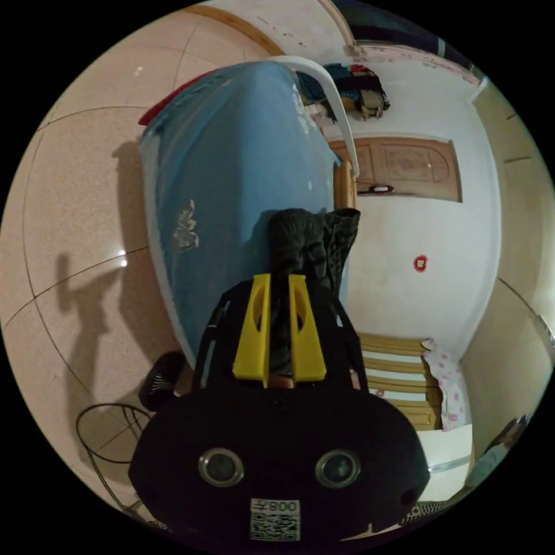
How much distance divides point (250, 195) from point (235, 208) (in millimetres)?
32

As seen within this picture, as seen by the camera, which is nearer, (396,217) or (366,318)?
(396,217)

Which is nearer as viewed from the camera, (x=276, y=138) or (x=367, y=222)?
(x=276, y=138)

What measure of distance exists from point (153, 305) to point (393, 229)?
10.090 feet

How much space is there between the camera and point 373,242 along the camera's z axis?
95.82 inches

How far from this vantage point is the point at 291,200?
1.097 feet

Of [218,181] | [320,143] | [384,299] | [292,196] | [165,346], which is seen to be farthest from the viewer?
[384,299]

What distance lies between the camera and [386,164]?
1.841m

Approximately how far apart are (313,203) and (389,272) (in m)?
2.738

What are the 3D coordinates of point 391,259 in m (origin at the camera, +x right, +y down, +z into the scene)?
(1.919, -0.396, 2.383)

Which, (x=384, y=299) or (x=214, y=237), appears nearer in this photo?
(x=214, y=237)

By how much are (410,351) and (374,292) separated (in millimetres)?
1454

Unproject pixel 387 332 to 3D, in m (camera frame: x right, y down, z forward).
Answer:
(2.281, 1.047, 2.895)

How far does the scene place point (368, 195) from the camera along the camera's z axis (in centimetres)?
218.4

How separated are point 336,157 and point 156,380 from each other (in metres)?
1.443

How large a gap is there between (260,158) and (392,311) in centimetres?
342.6

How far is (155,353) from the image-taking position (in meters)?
0.636

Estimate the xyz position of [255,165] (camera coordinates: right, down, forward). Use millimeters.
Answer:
(-39, -198, 230)

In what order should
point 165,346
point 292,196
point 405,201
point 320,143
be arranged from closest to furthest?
point 292,196 → point 320,143 → point 165,346 → point 405,201

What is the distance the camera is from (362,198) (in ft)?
7.374

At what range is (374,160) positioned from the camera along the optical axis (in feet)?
6.249

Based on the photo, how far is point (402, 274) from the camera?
2.366m

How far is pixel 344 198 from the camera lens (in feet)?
2.228
